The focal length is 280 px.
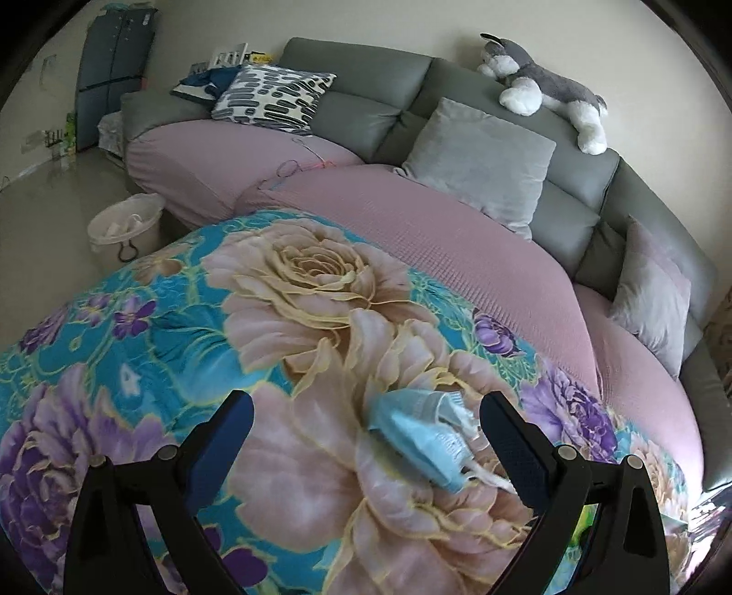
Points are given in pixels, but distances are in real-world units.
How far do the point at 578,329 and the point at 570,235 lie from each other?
0.46 metres

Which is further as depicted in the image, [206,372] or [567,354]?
[567,354]

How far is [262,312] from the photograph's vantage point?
226 millimetres

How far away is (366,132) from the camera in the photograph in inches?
33.30

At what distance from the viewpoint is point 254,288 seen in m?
0.24

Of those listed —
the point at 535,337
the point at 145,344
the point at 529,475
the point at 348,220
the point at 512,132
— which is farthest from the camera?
the point at 512,132

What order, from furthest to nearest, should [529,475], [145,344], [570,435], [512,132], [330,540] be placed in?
[512,132] → [570,435] → [145,344] → [330,540] → [529,475]

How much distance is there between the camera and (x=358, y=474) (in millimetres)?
163

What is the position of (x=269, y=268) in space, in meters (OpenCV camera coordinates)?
(-0.096, -0.047, 0.270)

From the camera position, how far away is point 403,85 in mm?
799

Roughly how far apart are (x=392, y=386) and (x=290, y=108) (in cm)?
97.7

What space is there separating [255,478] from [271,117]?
39.11 inches

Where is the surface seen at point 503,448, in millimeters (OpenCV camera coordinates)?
(51, 49, 86)

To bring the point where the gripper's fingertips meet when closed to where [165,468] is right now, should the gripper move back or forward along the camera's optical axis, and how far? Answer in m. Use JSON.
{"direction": "back", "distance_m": 0.076}

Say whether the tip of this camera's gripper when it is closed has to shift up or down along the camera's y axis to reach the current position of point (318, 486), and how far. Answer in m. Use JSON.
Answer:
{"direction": "down", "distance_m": 0.073}

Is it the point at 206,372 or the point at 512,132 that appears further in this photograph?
the point at 512,132

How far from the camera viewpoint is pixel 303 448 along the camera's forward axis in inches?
6.50

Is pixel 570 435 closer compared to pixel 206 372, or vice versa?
pixel 206 372

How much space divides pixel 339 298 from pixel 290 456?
0.512 feet

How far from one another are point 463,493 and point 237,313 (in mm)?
229

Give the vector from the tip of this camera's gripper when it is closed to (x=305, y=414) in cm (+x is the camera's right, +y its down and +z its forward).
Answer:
(-4.0, 3.3, 5.0)

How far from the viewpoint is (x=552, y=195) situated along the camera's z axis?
0.69 meters

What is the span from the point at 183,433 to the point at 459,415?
0.18m

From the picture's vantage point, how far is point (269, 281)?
256 millimetres

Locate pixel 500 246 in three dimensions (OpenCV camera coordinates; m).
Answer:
(0.281, -0.142, 0.523)

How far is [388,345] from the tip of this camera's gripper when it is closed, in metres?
0.12

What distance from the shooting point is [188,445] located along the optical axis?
0.07 m
